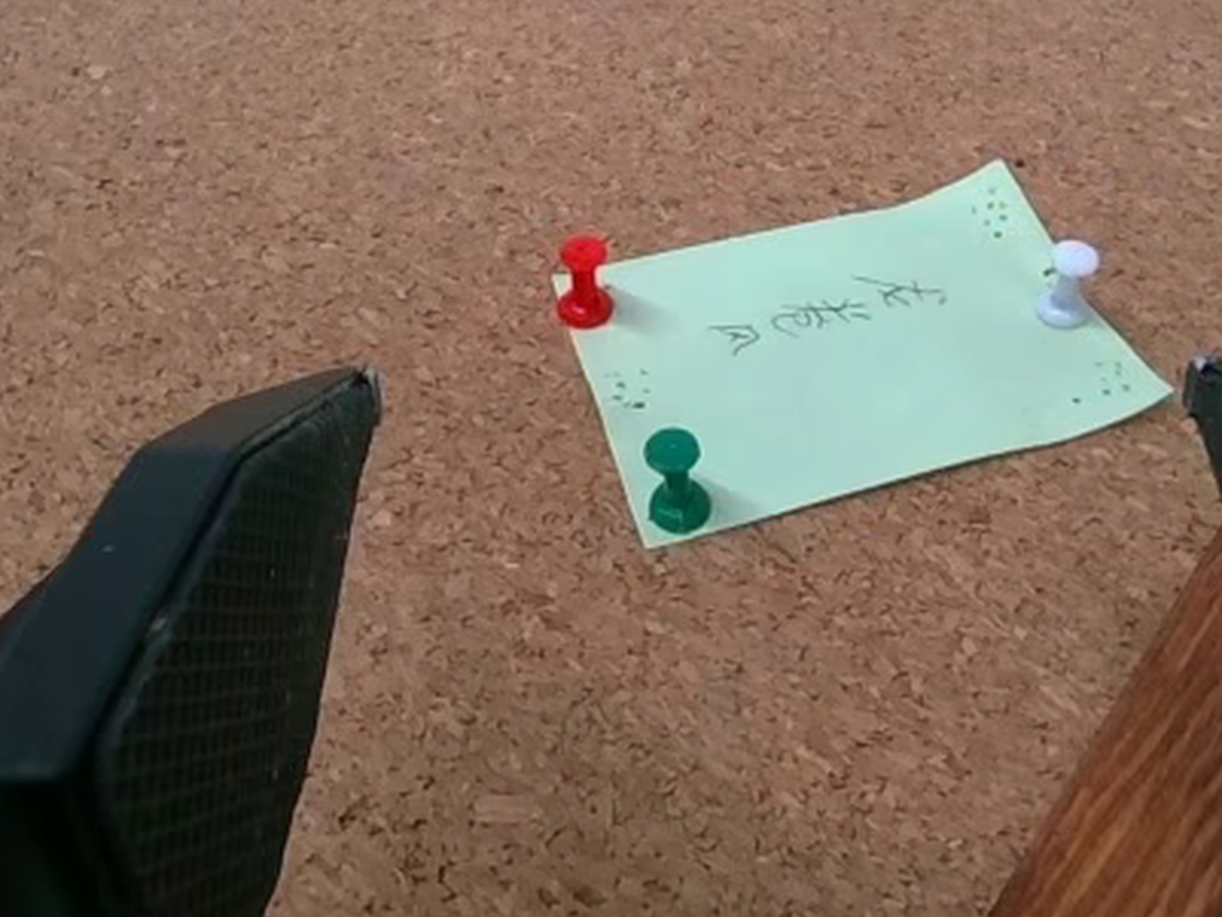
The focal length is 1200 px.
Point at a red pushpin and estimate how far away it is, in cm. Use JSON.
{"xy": [580, 309], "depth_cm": 17.6}
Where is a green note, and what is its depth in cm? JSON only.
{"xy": [851, 354], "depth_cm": 17.1}
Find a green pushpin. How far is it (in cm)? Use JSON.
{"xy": [684, 507], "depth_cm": 15.2}
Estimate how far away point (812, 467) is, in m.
0.16
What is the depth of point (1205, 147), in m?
0.21
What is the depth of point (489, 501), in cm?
15.4
